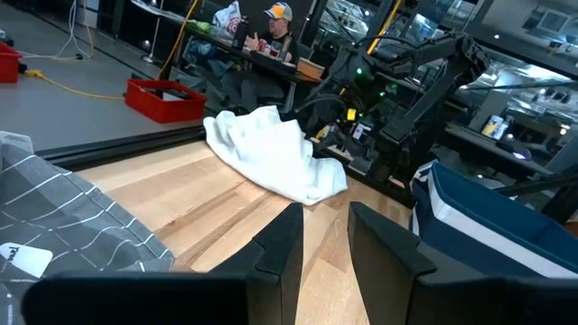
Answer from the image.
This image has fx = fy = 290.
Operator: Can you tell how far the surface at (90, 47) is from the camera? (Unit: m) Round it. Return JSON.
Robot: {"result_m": 3.70}
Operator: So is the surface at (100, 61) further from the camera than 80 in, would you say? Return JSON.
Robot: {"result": true}
